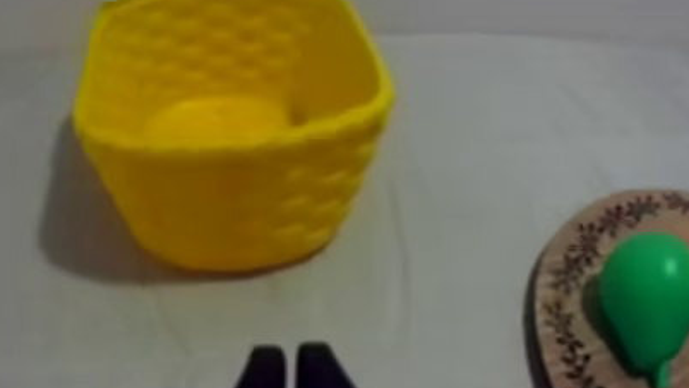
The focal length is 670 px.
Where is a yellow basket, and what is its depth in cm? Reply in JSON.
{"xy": [235, 93], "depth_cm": 56.7}
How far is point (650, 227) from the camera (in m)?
0.461
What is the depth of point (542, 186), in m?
0.508
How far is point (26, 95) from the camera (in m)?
0.599
